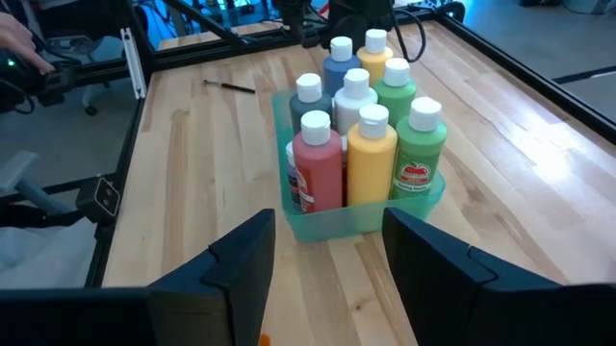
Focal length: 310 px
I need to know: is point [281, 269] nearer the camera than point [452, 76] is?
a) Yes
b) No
a

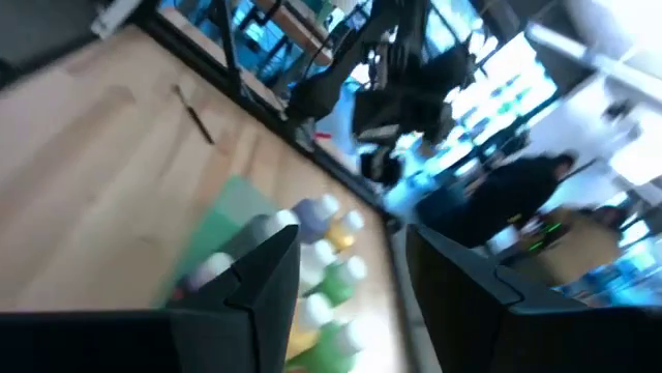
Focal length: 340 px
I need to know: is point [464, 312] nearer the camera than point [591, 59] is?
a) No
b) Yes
b

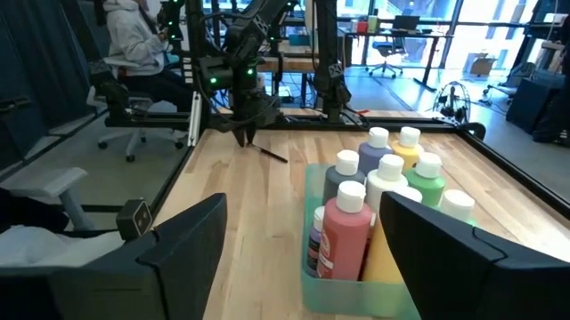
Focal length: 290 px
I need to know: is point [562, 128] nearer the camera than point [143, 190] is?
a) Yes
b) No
b

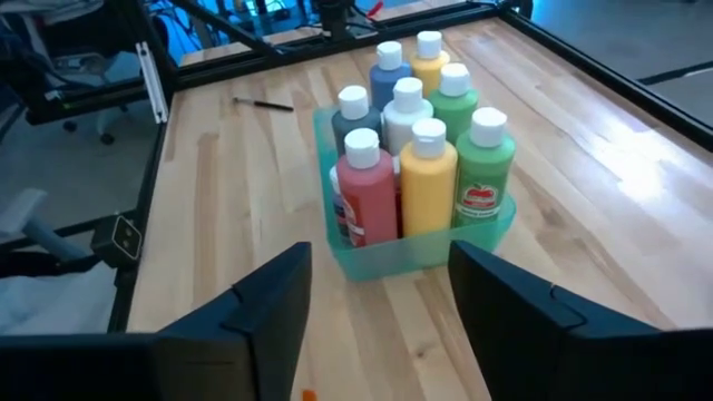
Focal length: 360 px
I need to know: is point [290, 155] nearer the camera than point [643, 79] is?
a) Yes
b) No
a

